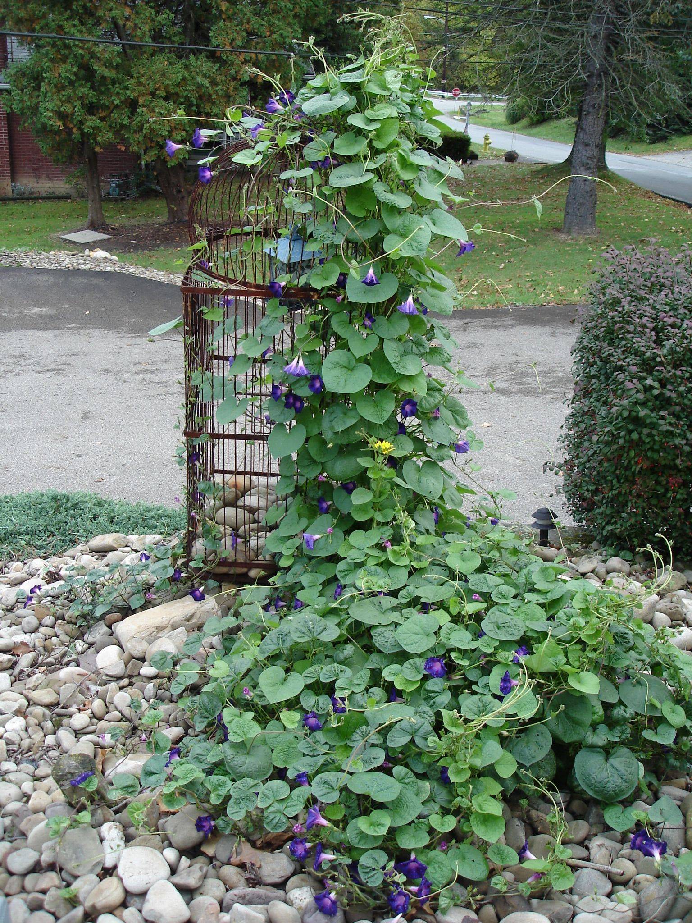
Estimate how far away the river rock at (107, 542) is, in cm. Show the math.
Endpoints: (87, 546), (128, 539)
Physical span ≈ 21.4 cm
Span in pixels = √((128 - 87)² + (546 - 539)²) = 42 px
Focal length ≈ 790 px
Distance = focal length × physical span / span in pixels = 790 × 21.4 / 42 = 402.5 cm
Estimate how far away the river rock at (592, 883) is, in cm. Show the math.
Endpoints: (573, 884), (612, 884)
Physical span ≈ 10.2 cm
Span in pixels = 612 - 573 = 39 px
Distance = focal length × physical span / span in pixels = 790 × 10.2 / 39 = 206.6 cm
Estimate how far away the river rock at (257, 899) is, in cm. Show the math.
Endpoints: (221, 903), (285, 892)
Physical span ≈ 16.4 cm
Span in pixels = √((285 - 221)² + (903 - 892)²) = 65 px
Distance = focal length × physical span / span in pixels = 790 × 16.4 / 65 = 199.3 cm
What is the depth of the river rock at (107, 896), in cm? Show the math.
Endpoints: (88, 913), (121, 881)
Physical span ≈ 11.7 cm
Span in pixels = √((121 - 88)² + (913 - 881)²) = 46 px
Distance = focal length × physical span / span in pixels = 790 × 11.7 / 46 = 200.9 cm
